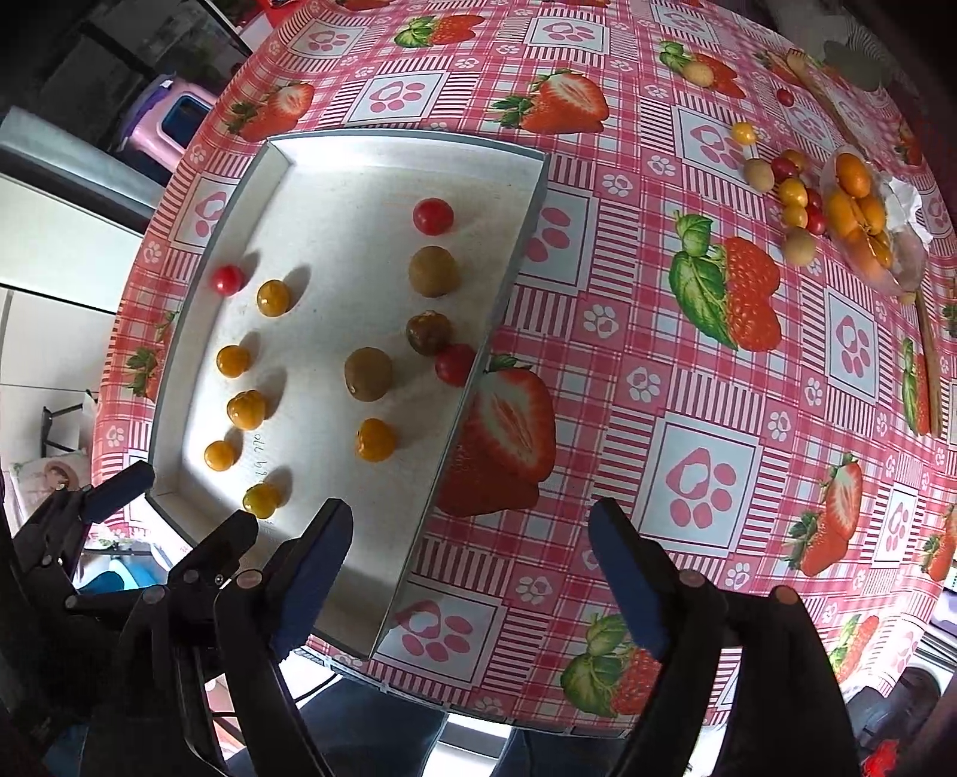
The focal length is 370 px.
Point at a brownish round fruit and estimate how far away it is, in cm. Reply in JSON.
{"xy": [366, 365], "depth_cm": 17.5}
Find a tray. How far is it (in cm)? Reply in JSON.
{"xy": [320, 211], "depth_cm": 20.8}
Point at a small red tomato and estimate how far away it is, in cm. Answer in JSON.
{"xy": [433, 217], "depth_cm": 17.7}
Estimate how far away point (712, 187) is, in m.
0.171
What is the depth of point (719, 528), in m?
0.166
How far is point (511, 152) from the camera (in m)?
0.161
